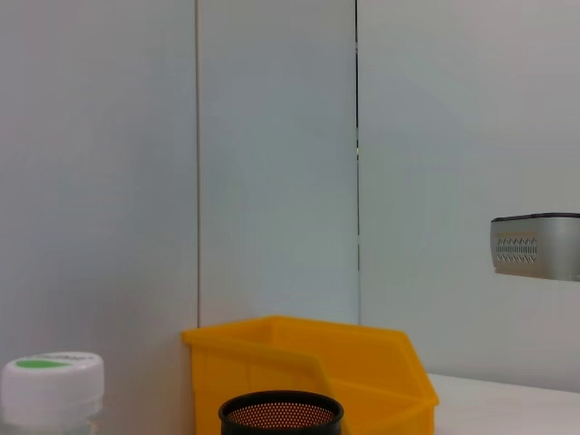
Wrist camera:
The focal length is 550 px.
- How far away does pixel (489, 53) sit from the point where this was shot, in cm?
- 83.9 centimetres
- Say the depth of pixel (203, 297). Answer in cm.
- 60.3 centimetres
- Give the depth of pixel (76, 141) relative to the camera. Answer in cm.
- 47.2 centimetres
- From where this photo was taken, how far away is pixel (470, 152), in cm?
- 85.2 centimetres
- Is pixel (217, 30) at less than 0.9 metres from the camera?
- Yes
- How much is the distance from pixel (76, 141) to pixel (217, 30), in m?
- 0.241 metres
